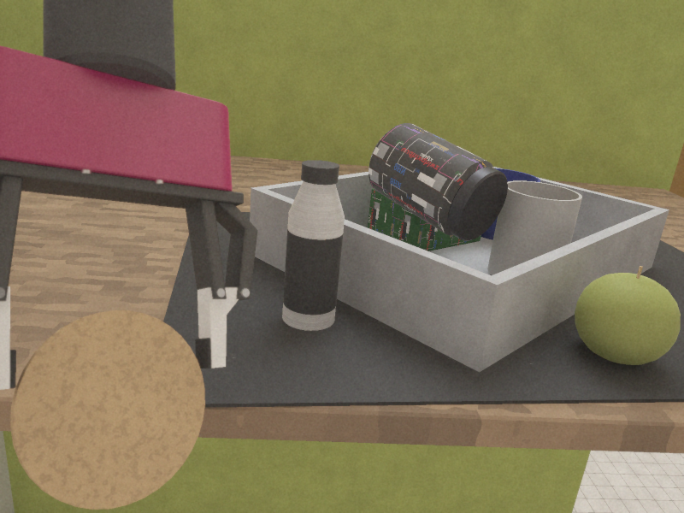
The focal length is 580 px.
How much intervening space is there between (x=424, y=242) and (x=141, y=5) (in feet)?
1.549

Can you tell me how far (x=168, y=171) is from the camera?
10.96 inches

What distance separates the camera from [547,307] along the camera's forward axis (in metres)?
0.515

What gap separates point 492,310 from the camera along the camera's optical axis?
435 millimetres

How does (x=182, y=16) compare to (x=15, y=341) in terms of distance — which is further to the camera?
(x=182, y=16)

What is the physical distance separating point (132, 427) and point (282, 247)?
13.81 inches

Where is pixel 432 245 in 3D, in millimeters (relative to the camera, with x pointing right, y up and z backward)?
(108, 13, -697)

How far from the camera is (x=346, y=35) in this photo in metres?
1.061

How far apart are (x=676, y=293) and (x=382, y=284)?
36.8 centimetres

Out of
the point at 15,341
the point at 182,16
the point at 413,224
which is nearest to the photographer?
the point at 15,341

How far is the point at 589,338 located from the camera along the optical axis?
18.73 inches

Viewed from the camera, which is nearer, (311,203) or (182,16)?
(311,203)

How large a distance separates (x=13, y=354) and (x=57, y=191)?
0.075 meters

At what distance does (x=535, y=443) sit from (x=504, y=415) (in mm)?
34

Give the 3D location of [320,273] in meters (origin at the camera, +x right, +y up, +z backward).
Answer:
(-0.018, -0.014, -0.474)

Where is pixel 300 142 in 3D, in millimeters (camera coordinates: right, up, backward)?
(-81, 222, -1126)

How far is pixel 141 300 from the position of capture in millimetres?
522

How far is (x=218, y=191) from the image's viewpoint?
30.0cm

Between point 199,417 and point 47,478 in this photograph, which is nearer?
point 47,478

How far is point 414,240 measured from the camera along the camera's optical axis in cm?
67.4

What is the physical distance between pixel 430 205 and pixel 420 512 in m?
1.159

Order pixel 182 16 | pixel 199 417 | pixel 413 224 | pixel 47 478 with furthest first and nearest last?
pixel 182 16 → pixel 413 224 → pixel 199 417 → pixel 47 478

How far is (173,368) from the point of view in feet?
0.915
